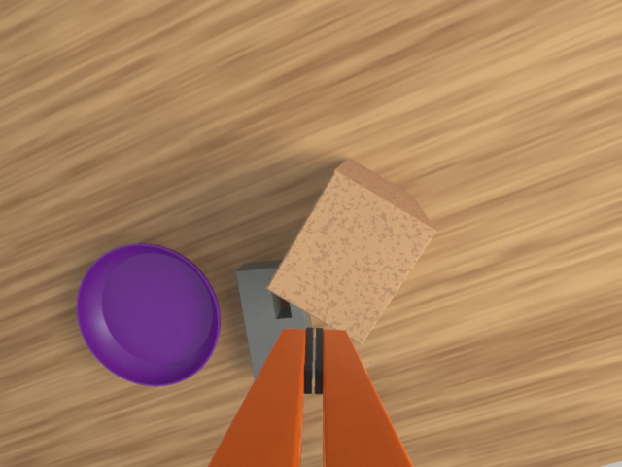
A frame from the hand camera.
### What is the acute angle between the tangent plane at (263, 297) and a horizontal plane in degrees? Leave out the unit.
0

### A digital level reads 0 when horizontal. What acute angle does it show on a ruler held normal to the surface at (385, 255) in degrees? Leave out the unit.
90

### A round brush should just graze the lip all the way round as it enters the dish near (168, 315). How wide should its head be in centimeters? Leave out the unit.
10.2

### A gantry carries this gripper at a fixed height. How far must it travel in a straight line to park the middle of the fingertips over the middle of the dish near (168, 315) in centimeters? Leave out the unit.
15.2

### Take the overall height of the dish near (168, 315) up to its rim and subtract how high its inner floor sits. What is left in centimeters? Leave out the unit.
1.5

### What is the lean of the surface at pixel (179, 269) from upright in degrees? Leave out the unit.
90

